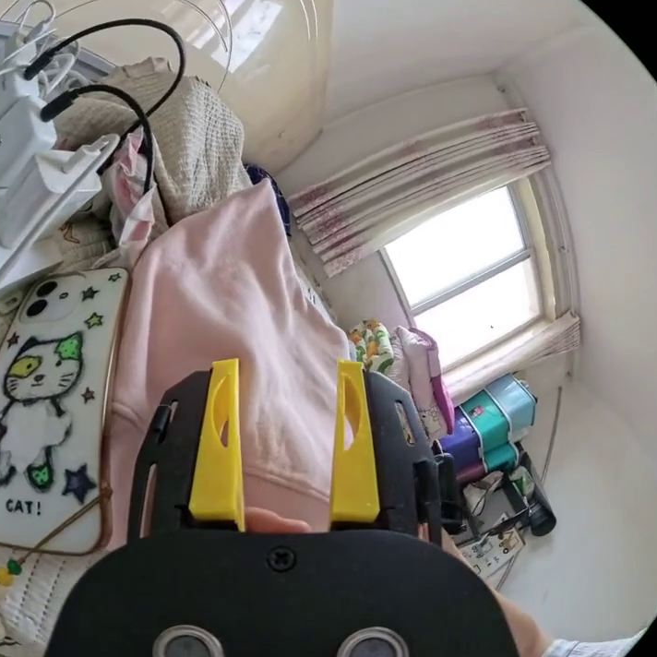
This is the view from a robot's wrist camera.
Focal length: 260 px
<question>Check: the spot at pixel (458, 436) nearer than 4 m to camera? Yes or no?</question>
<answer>yes</answer>
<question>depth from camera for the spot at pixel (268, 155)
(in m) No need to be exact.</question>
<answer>roughly 1.8 m</answer>
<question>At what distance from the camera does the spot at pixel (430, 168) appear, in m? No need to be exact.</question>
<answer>roughly 2.4 m</answer>
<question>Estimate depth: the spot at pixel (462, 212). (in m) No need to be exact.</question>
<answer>roughly 2.9 m</answer>
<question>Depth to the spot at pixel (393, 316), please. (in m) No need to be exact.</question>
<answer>roughly 3.1 m</answer>
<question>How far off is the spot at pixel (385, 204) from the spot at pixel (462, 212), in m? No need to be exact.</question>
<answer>roughly 1.2 m</answer>
